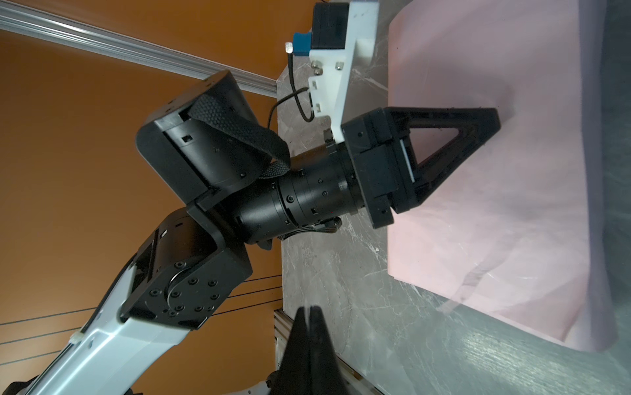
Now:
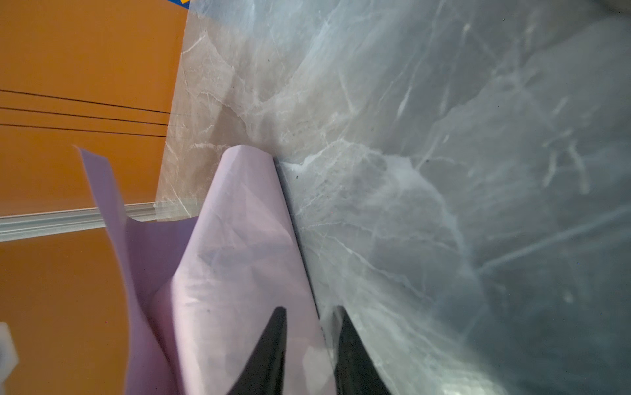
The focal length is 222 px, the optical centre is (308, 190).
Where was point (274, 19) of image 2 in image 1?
out of view
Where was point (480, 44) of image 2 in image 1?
out of view
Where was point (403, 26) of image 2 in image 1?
out of view
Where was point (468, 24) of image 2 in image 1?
out of view
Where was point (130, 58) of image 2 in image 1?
out of view
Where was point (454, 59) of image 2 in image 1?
out of view
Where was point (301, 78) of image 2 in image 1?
out of view
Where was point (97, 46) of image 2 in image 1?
out of view
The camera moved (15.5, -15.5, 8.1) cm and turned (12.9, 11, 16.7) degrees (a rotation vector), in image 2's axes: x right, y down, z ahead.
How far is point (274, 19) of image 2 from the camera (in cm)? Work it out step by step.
In image 1: out of view, so can't triangulate
Depth by eye ≈ 15.6 cm
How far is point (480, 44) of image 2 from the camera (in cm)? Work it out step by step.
In image 1: out of view, so can't triangulate
Depth by eye ≈ 7.2 cm
